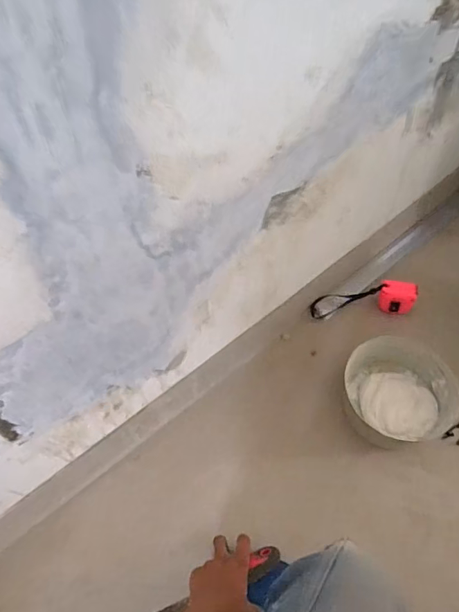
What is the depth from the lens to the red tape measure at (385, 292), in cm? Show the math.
Edge pixels: (310, 303), (417, 296)
Physical span across the line of sight ≈ 21.0 cm
Span in the image = √((417 − 310)² + (303 − 296)²) = 107 px
Focal length ≈ 470 px
Depth = focal length × physical span / span in the image = 470 × 21.0 / 107 = 92.2 cm
